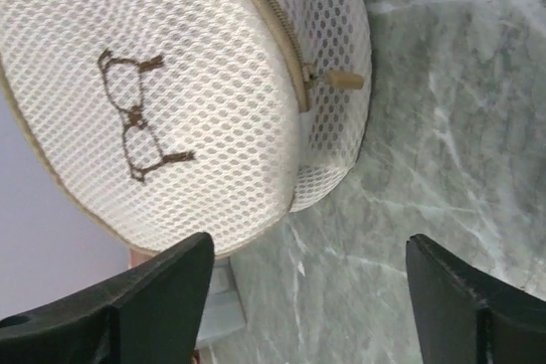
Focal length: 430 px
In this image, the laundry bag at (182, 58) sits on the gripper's left.
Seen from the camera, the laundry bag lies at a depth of 16 centimeters.
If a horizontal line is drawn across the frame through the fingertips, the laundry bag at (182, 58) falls above it.
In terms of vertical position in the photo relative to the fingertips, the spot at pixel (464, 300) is further down.
